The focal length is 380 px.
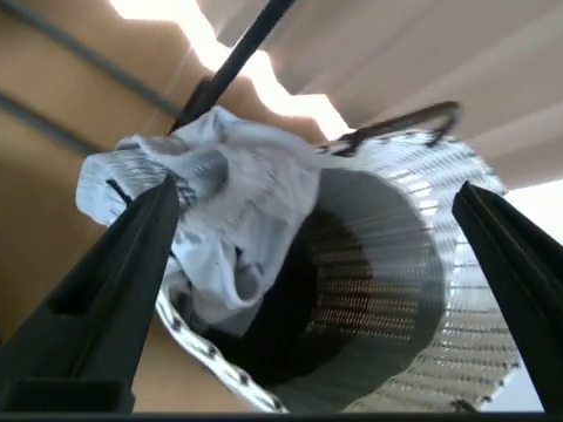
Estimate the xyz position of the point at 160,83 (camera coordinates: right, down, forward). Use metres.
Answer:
(-0.228, -0.240, 0.721)

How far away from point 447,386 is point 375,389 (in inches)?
3.95

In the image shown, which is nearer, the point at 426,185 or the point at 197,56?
the point at 426,185

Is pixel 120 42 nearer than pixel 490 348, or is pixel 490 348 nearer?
pixel 490 348

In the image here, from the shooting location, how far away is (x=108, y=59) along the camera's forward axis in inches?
26.72

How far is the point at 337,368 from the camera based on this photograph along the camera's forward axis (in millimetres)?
644

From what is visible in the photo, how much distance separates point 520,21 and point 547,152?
14.80 inches

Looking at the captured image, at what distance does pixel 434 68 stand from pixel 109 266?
74.5cm

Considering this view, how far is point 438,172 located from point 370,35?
30.4 cm

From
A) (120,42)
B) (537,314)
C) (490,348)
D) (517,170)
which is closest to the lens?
(537,314)

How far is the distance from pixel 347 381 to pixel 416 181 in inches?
12.95

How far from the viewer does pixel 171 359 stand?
69.0 cm

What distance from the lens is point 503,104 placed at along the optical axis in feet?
2.535

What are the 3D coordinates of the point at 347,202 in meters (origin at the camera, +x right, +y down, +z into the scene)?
(0.119, -0.015, 0.676)

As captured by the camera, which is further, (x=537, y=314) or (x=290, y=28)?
(x=290, y=28)

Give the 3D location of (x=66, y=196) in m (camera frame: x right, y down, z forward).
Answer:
(-0.357, -0.024, 0.637)

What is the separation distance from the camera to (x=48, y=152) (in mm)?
618

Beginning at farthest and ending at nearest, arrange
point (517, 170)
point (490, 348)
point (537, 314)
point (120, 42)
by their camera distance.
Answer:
point (517, 170) → point (120, 42) → point (490, 348) → point (537, 314)

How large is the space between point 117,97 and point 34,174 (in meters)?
0.188

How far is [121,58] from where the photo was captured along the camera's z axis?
0.686 metres

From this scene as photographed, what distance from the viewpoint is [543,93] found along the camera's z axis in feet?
2.332

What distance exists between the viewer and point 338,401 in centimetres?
53.6

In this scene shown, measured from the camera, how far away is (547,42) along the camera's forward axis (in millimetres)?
603
